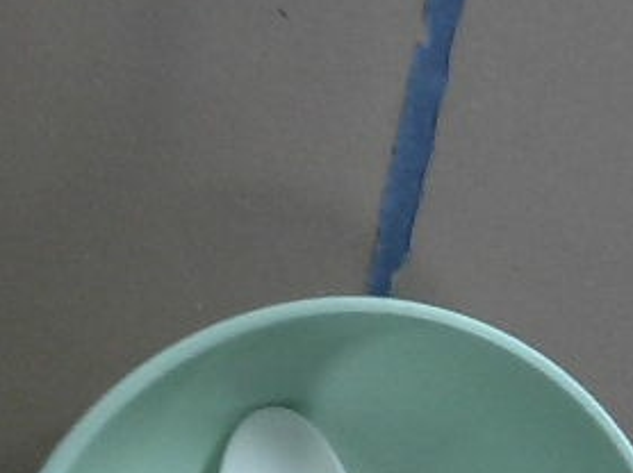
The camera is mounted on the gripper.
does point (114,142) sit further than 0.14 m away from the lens Yep.
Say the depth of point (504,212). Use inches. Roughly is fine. Looks like 10 in.
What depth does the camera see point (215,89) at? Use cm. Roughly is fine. Around 25 cm.
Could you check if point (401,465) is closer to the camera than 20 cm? Nope.
